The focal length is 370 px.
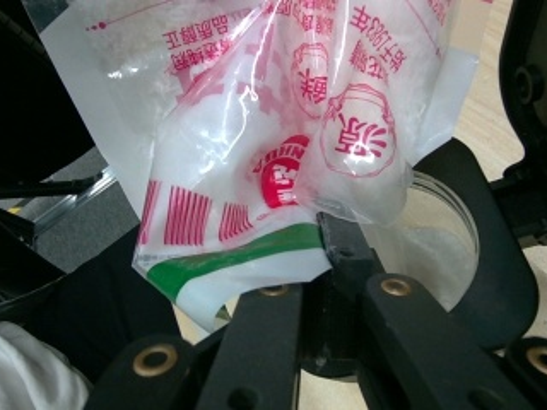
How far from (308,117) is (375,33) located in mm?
32

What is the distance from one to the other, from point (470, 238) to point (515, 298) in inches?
0.82

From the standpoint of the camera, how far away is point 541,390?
5.0cm

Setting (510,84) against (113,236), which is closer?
(510,84)

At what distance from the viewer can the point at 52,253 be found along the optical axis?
1.32 metres

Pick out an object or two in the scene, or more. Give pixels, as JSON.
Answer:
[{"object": "clear cup", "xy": [440, 248]}]

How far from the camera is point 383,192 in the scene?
96 mm

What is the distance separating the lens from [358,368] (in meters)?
0.08

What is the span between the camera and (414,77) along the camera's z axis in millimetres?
117

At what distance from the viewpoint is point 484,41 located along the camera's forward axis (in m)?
0.23

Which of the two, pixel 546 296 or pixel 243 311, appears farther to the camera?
pixel 546 296

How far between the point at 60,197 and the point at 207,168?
152.5cm

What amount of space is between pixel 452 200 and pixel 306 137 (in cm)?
5.4

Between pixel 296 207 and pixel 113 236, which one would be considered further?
pixel 113 236

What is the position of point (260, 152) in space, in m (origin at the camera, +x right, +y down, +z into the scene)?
(-0.003, -0.013, 0.093)

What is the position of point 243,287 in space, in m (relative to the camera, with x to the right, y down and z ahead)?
(-0.006, 0.017, 0.075)

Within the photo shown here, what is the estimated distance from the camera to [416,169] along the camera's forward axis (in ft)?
0.40

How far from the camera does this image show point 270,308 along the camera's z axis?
0.221 ft
